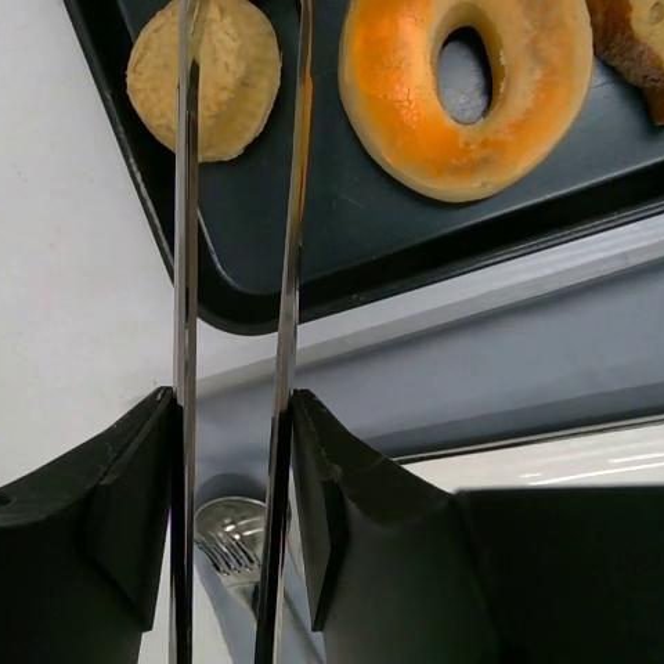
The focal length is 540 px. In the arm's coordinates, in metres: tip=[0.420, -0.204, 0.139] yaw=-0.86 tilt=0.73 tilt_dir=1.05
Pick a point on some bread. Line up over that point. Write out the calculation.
Bread: at (641, 35)
Spot straight below the gripper: (313, 323)
Error right in the image ≈ 0.115 m
Error up in the image ≈ 0.108 m
Image right, in the arm's axes = (cos(yaw), sin(yaw)) = (cos(-0.86), sin(-0.86)) = (0.652, -0.758)
Image up, in the arm's axes = (-sin(yaw), cos(yaw)) = (0.758, 0.652)
Move = error right × image right + error up × image up = 0.115 × (0.652, -0.758) + 0.108 × (0.758, 0.652) = (0.157, -0.017) m
Target = tip + move = (0.420, -0.204) + (0.157, -0.017) = (0.577, -0.221) m
Length of the move = √(0.157² + (-0.017)²) = 0.158 m
Already lined up (within 0.02 m)? 0.158 ≥ 0.02, so no
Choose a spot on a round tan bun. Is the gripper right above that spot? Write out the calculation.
Round tan bun: at (540, 42)
Spot straight below the gripper: (313, 323)
Error right in the image ≈ 0.082 m
Error up in the image ≈ 0.105 m
Image right, in the arm's axes = (cos(yaw), sin(yaw)) = (cos(-0.86), sin(-0.86)) = (0.652, -0.758)
Image up, in the arm's axes = (-sin(yaw), cos(yaw)) = (0.758, 0.652)
Move = error right × image right + error up × image up = 0.082 × (0.652, -0.758) + 0.105 × (0.758, 0.652) = (0.133, 0.006) m
Target = tip + move = (0.420, -0.204) + (0.133, 0.006) = (0.553, -0.198) m
Length of the move = √(0.133² + 0.006²) = 0.133 m
Lined up (within 0.02 m)? 0.133 ≥ 0.02, so no
